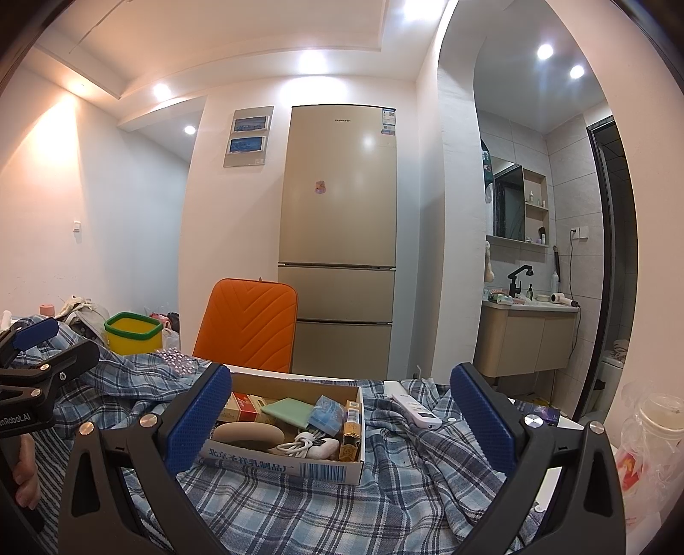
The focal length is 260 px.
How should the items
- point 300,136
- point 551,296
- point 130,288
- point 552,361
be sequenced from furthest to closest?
point 130,288, point 551,296, point 552,361, point 300,136

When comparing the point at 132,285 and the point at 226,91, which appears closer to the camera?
the point at 226,91

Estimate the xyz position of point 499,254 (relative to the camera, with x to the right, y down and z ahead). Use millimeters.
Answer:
(1103, -235, 1602)

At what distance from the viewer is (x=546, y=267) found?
1.589m

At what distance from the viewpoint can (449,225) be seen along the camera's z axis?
118.9 cm

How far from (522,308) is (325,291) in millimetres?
1052

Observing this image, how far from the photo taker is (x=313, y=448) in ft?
0.839

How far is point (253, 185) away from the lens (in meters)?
1.612

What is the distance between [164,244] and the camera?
284.6 centimetres

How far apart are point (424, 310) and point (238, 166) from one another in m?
1.555

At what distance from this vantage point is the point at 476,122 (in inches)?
44.33

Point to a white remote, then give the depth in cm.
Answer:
(417,410), 35.0 cm

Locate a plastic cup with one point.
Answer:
[658,427]

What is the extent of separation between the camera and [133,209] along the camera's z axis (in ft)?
7.330

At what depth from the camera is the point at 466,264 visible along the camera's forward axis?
3.935 feet

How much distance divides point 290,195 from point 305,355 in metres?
0.733

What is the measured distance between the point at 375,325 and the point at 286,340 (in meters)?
0.562

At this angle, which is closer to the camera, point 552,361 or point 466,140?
point 466,140

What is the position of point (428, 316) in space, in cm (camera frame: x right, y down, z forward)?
(47.5, 15.6, 139.5)
